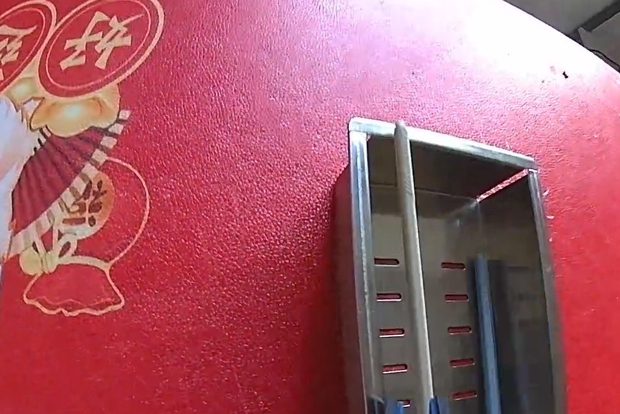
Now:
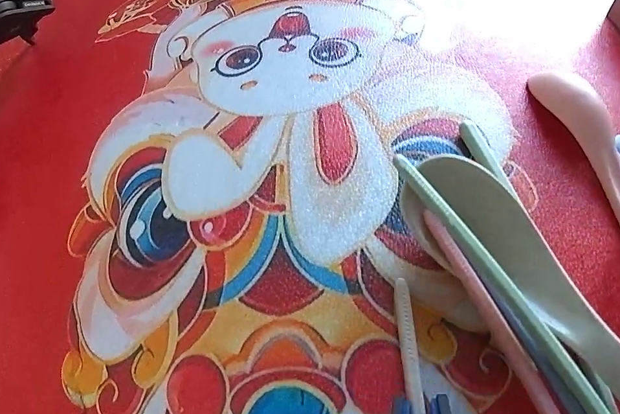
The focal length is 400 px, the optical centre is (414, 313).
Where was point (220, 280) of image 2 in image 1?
out of view
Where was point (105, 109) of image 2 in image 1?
out of view
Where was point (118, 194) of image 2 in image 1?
out of view
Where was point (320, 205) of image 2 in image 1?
out of view
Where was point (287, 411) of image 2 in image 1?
out of view
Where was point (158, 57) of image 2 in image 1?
out of view
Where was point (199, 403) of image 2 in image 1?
out of view
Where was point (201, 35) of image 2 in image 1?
out of view
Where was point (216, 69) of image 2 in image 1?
out of view
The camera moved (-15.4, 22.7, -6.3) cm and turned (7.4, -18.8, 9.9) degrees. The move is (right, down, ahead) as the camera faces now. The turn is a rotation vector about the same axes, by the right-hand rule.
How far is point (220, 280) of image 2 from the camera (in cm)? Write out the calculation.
Match in image 1: out of view, so can't triangulate
Depth by eye ≈ 13.6 cm
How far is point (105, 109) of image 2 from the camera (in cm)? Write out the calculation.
Match in image 1: out of view, so can't triangulate
Depth by eye ≈ 15.3 cm
